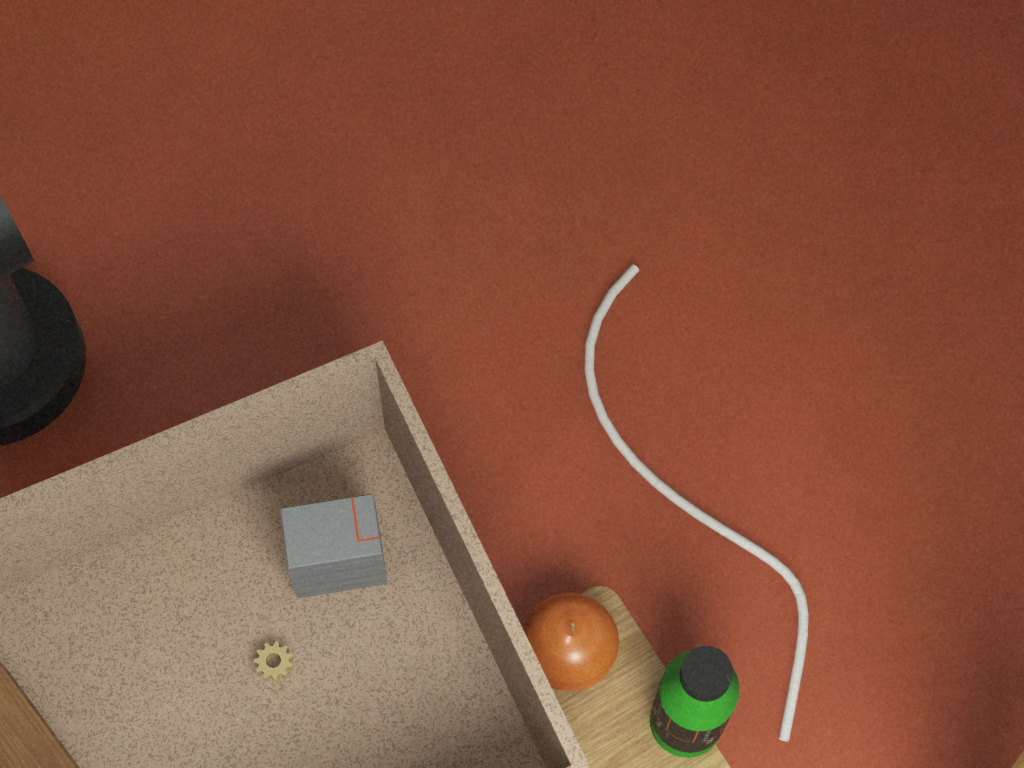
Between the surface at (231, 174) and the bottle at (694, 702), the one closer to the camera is the bottle at (694, 702).
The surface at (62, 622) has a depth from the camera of 117.5 centimetres.
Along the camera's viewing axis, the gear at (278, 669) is 115.4 centimetres out.
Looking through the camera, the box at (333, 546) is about 113.1 centimetres away.
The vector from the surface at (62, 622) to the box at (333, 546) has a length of 19.4 centimetres.
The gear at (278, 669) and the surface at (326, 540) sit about 9.4 centimetres from each other.
